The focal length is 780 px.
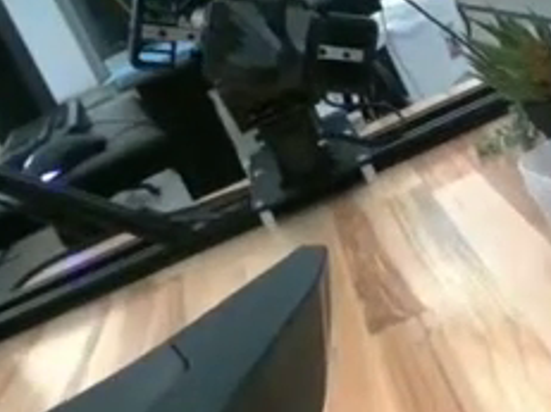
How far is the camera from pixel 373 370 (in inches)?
17.72

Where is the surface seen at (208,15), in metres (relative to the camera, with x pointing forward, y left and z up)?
(0.613, 0.051, 0.151)

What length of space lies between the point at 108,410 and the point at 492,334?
1.285 ft

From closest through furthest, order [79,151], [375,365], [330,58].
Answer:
[375,365], [330,58], [79,151]

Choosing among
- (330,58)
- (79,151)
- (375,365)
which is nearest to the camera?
(375,365)

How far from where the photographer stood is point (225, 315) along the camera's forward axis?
0.08m

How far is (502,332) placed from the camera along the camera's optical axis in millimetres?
429

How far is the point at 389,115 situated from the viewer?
0.81 metres

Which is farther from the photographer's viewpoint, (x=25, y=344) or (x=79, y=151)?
(x=79, y=151)

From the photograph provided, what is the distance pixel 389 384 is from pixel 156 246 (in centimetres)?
41.0

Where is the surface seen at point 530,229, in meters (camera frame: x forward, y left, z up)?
(0.522, -0.178, -0.017)

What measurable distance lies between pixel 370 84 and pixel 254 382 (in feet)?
1.92

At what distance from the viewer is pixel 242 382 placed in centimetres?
6.9

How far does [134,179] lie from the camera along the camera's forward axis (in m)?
1.20

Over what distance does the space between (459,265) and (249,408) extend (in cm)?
46.6

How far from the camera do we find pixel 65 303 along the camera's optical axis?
0.78 m

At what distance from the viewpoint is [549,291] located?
1.452ft

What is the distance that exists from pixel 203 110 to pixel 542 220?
0.70 meters

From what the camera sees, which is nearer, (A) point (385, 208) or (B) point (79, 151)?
(A) point (385, 208)

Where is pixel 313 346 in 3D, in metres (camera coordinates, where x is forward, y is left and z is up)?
(0.093, -0.005, -0.017)

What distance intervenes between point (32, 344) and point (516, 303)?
18.11 inches

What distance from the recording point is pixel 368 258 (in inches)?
23.22

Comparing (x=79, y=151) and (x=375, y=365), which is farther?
(x=79, y=151)
